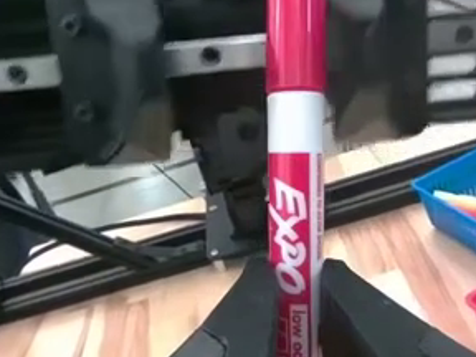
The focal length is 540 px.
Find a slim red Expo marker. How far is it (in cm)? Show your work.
Position in the image: (290, 169)
Opposite edges: (268, 183), (323, 183)
Size in pixels = 323 - 268 = 55 px
Actual size ≈ 1.0 cm
Depth = focal length * actual size / size in pixels = 540 * 1.0 / 55 = 9.8 cm
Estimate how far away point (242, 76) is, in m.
0.177
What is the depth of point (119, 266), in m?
0.681
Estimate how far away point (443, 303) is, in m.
0.493
